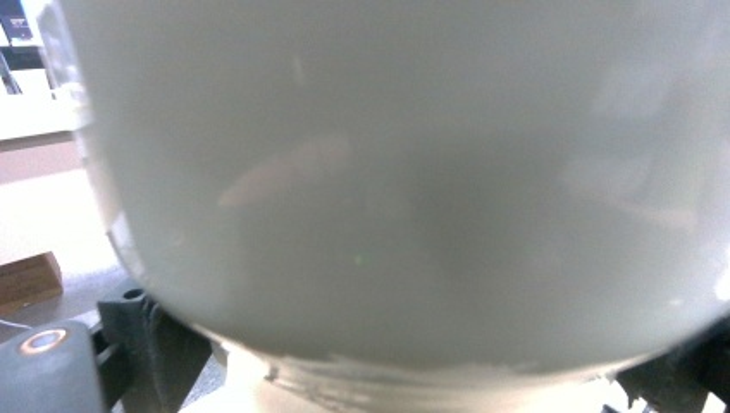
Input: Which has the larger depth value, the spot at (104, 250) or the spot at (64, 245)?
Output: The farther one is the spot at (104, 250).
Input: If I drew a straight line from the spot at (64, 245) to the spot at (24, 317), how long would it be (mm)?
Output: Best guess: 490 millimetres.
Input: How much distance separates the camera from the spot at (104, 286) (mm)?
Output: It's roughly 1512 millimetres from the lens.
Input: Depth of the spot at (9, 250) from the viewer (mm)?
Output: The spot at (9, 250) sits about 1067 millimetres away.
Input: please estimate depth for the spot at (42, 233)
Answer in mm.
Output: Roughly 1098 millimetres.
Input: how far away is the spot at (19, 171) from the camera in this shot
Answer in mm.
Output: About 1010 millimetres.
